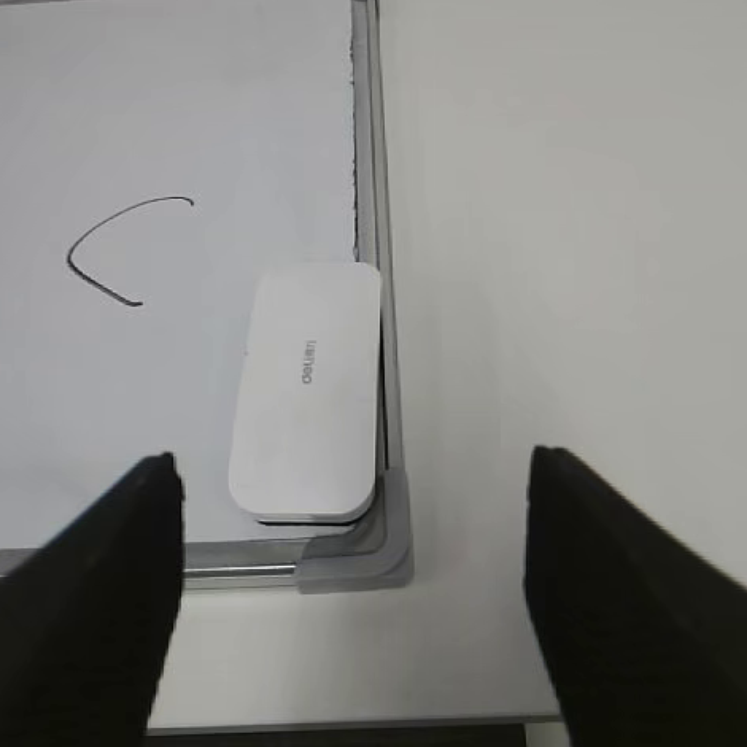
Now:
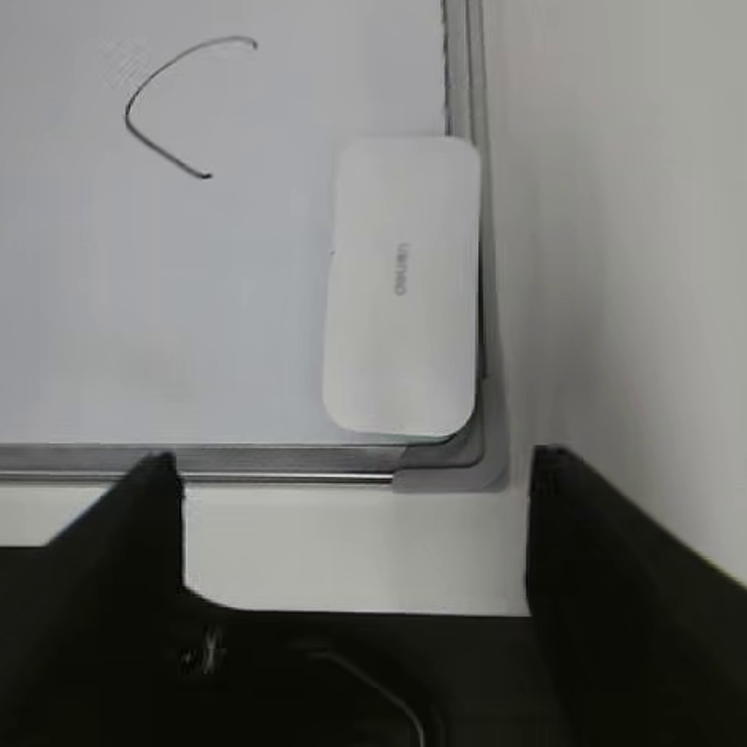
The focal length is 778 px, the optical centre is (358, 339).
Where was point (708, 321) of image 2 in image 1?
[594, 422]
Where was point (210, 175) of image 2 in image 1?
[140, 303]
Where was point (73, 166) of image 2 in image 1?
[13, 297]
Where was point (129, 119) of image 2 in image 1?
[71, 261]
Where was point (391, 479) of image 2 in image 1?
[293, 569]
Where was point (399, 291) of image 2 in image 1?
[306, 380]
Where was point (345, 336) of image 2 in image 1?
[253, 424]
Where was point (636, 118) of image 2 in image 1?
[519, 259]
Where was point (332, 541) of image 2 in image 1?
[233, 644]
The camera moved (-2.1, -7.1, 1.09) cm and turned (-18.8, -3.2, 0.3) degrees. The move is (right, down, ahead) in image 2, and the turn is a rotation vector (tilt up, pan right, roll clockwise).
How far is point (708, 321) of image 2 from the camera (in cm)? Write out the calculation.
In image 1: (594, 422)
Lens distortion: small
With the camera's turn undone = (594, 422) rotated by (18.8, 3.2, -0.3) degrees = (648, 161)
Disparity in y = 161 - 321 = -160 px
Pixels from centre = 161 - 339 = -178 px
Depth = (focal length × move down - pixels from centre × move ahead) / disparity = (778 × (-7.1) - (-178) × 1.09) / (-160) = (-5523.8 - (-194.02)) / (-160) = -5329.78 / (-160) = 33.3 cm
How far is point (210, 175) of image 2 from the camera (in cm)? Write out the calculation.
In image 1: (140, 303)
Lens distortion: small
With the camera's turn undone = (140, 303) rotated by (18.8, 3.2, -0.3) degrees = (172, 37)
Disparity in y = 37 - 175 = -138 px
Pixels from centre = 37 - 339 = -302 px
Depth = (focal length × move down - pixels from centre × move ahead) / disparity = (778 × (-7.1) - (-302) × 1.09) / (-138) = (-5523.8 - (-329.18)) / (-138) = -5194.62 / (-138) = 37.6 cm
